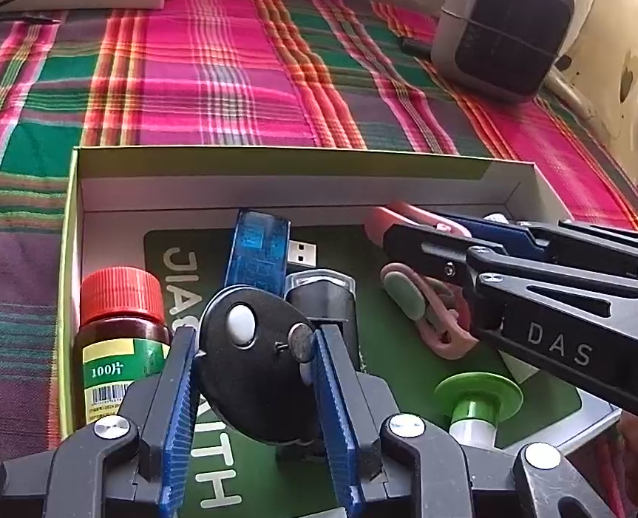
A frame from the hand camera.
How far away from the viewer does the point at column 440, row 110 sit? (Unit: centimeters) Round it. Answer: Estimated at 33 centimeters.
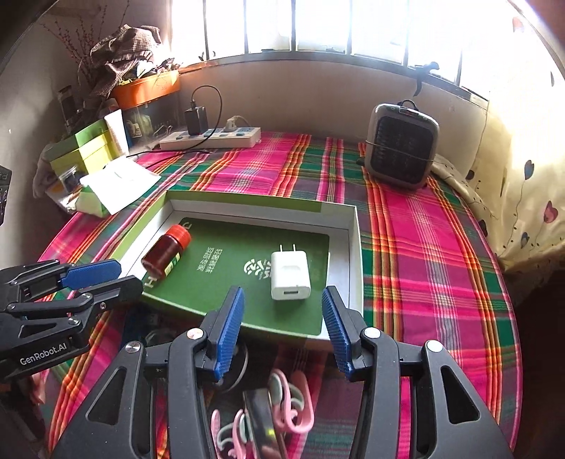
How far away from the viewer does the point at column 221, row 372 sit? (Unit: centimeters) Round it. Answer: Estimated at 7 centimeters.
